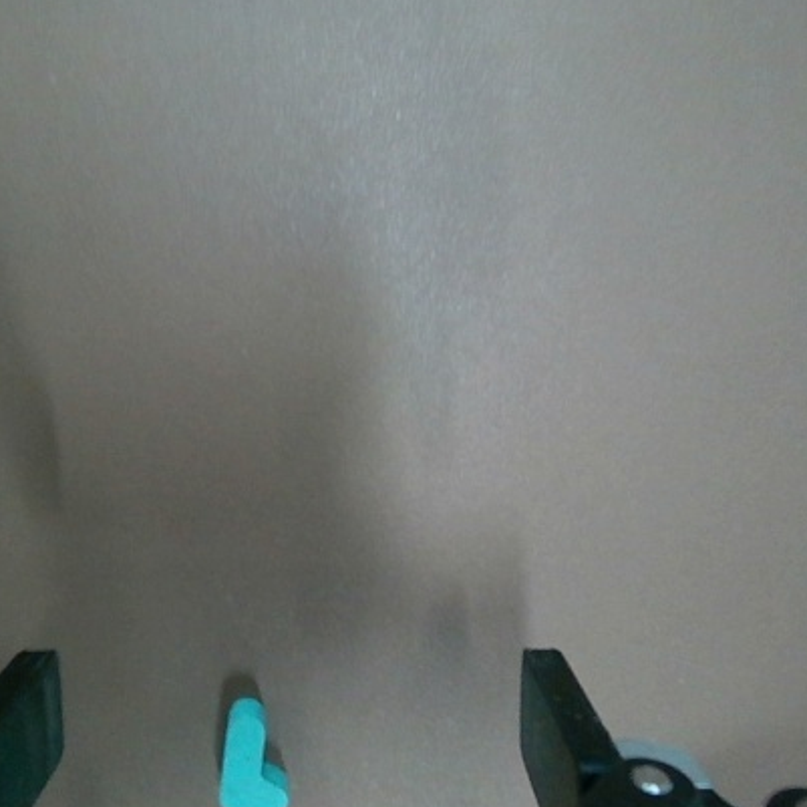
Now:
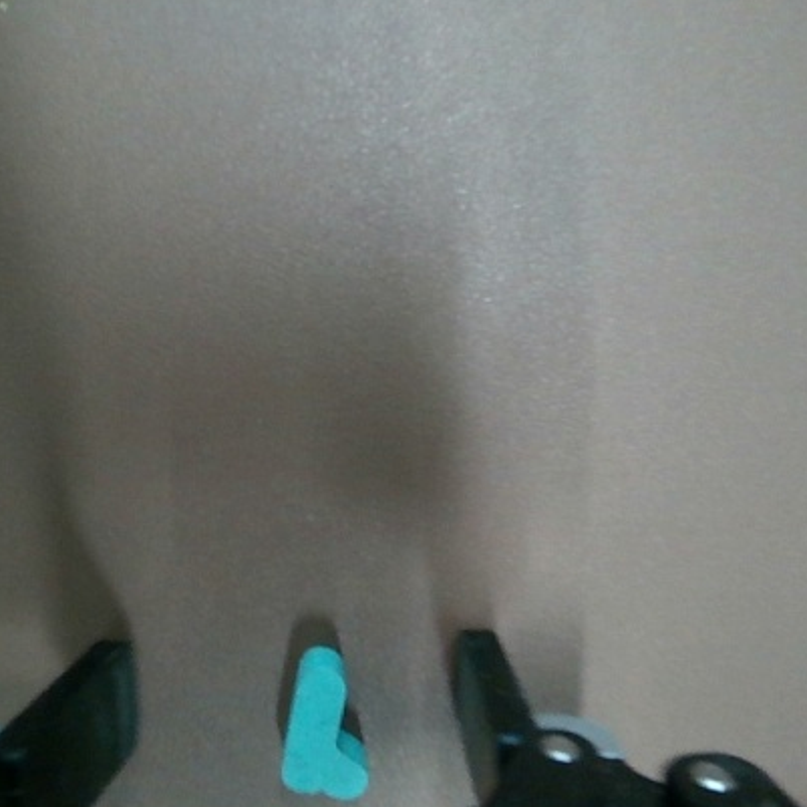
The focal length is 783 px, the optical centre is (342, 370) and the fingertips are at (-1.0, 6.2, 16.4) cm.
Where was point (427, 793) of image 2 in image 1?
out of view
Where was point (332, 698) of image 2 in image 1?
[254, 739]
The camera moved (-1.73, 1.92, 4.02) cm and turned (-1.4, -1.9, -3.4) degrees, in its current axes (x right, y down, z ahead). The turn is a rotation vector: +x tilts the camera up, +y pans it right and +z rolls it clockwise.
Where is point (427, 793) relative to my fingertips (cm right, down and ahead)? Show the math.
In image 1: out of view, so can't triangulate
Depth ≈ 15.3 cm
Right of the camera = (x − centre x) × depth / focal length = (427 − 342) × 15.3 / 783 = 1.7 cm
Down from the camera = (y − centre y) × depth / focal length = (793 − 370) × 15.3 / 783 = 8.3 cm
From the fingertips = (right, down, depth) − fingertips = (1.7, 8.3, 15.3) − (-1.0, 6.2, 16.4) = (2.7, 2.1, -1.1) cm
Would the fingertips close on that exact spot? no
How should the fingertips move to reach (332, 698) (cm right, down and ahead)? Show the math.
In image 1: (254, 739)
Lens distortion: small
With the camera's turn undone = (254, 739) rotated by (1.4, 1.9, 3.4) degrees = (260, 710)
Disparity in x = 260 − 332 = -72 px
Pixels from centre = 260 − 342 = -82 px
Depth = (focal length × move right − pixels from centre × move ahead) / disparity = (783 × (-1.73) − (-82) × 4.02) / (-72) = (-1354.59 − (-329.64)) / (-72) = -1024.95 / (-72) = 14.2 cm
Right of the camera = (x − centre x) × depth / focal length = (332 − 342) × 14.2 / 783 = -0.2 cm
Down from the camera = (y − centre y) × depth / focal length = (698 − 370) × 14.2 / 783 = 5.9 cm
From the fingertips = (right, down, depth) − fingertips = (-0.2, 5.9, 14.2) − (-1.0, 6.2, 16.4) = (0.8, -0.3, -2.2) cm
Would the fingertips close on that exact spot? yes
